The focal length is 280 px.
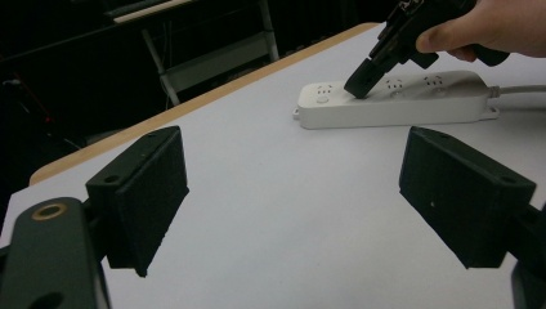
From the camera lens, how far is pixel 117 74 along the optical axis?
177.7cm

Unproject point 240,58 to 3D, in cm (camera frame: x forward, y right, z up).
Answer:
(167.4, -19.8, 57.7)

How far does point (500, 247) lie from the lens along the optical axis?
0.241 ft

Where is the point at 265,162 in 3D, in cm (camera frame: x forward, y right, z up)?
(32.1, -0.8, -0.9)

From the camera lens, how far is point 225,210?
0.903 ft

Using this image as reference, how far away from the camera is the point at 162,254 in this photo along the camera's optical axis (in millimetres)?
248

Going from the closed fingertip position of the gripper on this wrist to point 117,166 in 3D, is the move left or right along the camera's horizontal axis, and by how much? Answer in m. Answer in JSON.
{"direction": "left", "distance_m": 0.051}

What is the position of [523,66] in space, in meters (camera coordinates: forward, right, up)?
(0.370, 0.334, 0.118)

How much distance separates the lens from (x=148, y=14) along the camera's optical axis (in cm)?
117.7

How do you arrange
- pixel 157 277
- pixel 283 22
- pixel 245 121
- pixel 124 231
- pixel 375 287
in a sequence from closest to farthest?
pixel 124 231 → pixel 375 287 → pixel 157 277 → pixel 245 121 → pixel 283 22

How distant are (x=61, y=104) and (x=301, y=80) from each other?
188.9 centimetres

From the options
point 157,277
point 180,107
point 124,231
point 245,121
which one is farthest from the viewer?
point 180,107

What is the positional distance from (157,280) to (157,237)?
0.574 ft

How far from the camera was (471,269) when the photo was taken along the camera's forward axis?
0.602ft

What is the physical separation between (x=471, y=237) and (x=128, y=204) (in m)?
0.09

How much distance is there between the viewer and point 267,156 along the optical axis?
13.04 inches

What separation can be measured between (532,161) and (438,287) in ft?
0.52

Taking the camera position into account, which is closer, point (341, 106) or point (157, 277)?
point (157, 277)

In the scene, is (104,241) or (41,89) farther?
(41,89)

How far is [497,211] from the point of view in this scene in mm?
69

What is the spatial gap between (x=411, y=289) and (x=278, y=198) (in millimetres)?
132

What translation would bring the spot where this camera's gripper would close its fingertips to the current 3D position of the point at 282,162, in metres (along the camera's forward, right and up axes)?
(0.203, 0.001, -0.007)

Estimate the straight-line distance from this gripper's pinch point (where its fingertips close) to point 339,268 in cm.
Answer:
12.9

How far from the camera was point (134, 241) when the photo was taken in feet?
0.23

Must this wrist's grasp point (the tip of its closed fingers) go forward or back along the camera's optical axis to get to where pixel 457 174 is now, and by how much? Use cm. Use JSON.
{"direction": "back", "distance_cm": 3.2}

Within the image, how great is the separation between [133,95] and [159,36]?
0.43 meters

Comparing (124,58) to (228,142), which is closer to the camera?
(228,142)
